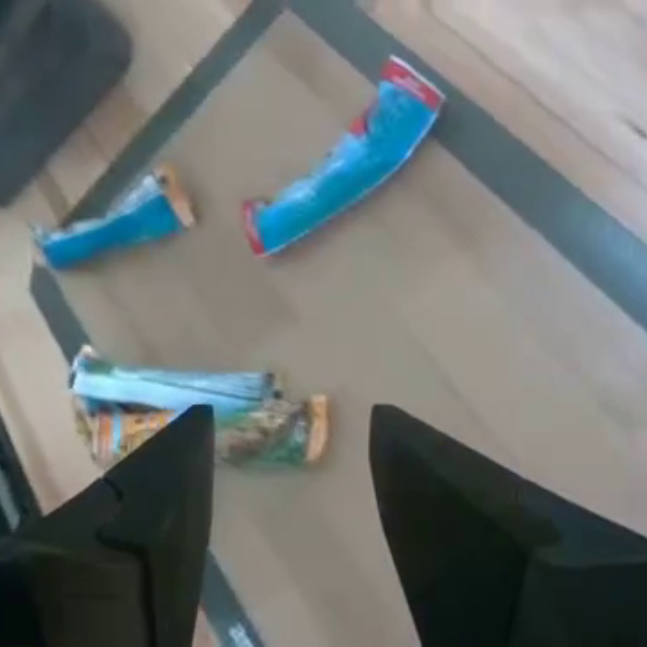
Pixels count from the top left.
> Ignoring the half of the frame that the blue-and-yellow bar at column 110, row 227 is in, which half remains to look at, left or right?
right
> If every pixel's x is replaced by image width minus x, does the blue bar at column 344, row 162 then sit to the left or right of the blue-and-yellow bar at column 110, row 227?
left
